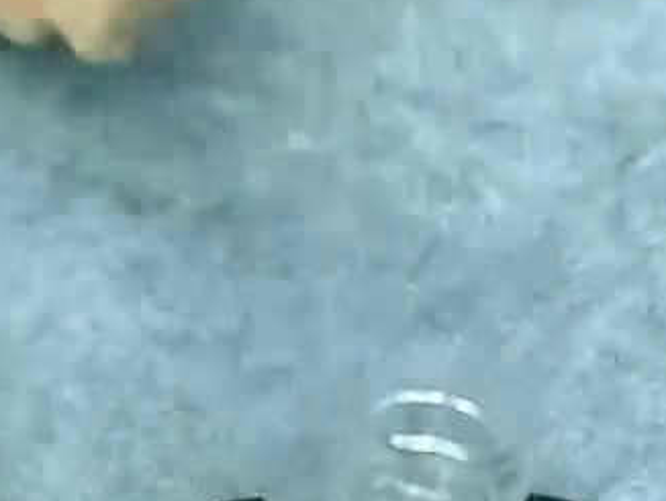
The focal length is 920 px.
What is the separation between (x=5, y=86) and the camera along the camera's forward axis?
5.16 inches

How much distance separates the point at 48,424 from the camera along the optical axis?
150mm

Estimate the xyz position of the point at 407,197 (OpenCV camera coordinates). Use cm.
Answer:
(1.0, -0.7, 12.8)

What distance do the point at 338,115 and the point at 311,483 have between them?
59mm

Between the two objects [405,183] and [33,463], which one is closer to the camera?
[405,183]

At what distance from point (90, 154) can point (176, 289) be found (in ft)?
0.072

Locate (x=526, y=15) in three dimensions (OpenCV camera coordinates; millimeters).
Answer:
(24, -29, 117)

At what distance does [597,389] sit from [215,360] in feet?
0.192

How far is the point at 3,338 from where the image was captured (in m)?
0.145

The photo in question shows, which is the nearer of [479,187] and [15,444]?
[479,187]

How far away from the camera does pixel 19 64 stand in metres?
0.129

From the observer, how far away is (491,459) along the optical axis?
0.138 metres

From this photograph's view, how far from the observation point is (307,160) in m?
0.128

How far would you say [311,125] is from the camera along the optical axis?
4.99 inches

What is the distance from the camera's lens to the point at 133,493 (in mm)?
153

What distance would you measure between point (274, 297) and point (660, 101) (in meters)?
0.060

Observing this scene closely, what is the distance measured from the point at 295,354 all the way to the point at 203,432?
0.021 meters

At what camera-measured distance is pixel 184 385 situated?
14.4cm

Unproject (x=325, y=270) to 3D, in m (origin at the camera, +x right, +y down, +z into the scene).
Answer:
(-0.001, 0.003, 0.134)

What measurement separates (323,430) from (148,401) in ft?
0.091

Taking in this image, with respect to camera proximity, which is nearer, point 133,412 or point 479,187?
point 479,187
